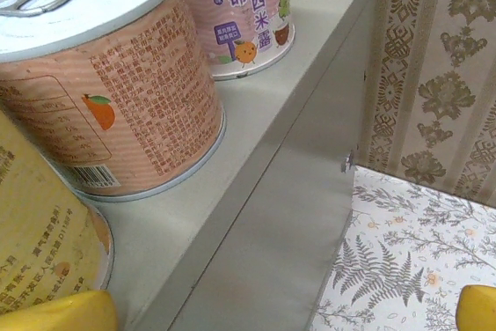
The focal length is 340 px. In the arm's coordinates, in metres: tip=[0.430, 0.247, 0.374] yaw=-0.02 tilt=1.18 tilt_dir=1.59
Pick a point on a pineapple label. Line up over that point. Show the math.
Pineapple label: pixel (54, 239)
Where the gripper would land: below the image
Error right in the image ≈ -0.057 m
Error up in the image ≈ 0.011 m
Image right, in the arm's axes = (cos(yaw), sin(yaw)) = (cos(-0.02), sin(-0.02)) = (1.000, -0.020)
Image up, in the arm's axes = (-sin(yaw), cos(yaw)) = (0.020, 1.000)
Move = error right × image right + error up × image up = -0.057 × (1.000, -0.020) + 0.011 × (0.020, 1.000) = (-0.057, 0.012) m
Goal = tip + move = (0.430, 0.247) + (-0.057, 0.012) = (0.373, 0.259) m
Distance to move = √((-0.057)² + 0.012²) = 0.058 m
Lined up before the move (within 0.02 m)? 0.058 ≥ 0.02, so no
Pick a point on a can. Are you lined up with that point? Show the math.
Can: pixel (110, 88)
Where the gripper would land: below the image
Error right in the image ≈ -0.046 m
Error up in the image ≈ 0.049 m
Image right, in the arm's axes = (cos(yaw), sin(yaw)) = (cos(-0.02), sin(-0.02)) = (1.000, -0.020)
Image up, in the arm's axes = (-sin(yaw), cos(yaw)) = (0.020, 1.000)
Move = error right × image right + error up × image up = -0.046 × (1.000, -0.020) + 0.049 × (0.020, 1.000) = (-0.045, 0.050) m
Goal = tip + move = (0.430, 0.247) + (-0.045, 0.050) = (0.385, 0.297) m
Distance to move = √((-0.045)² + 0.050²) = 0.067 m
Lined up (within 0.02 m)? 0.067 ≥ 0.02, so no
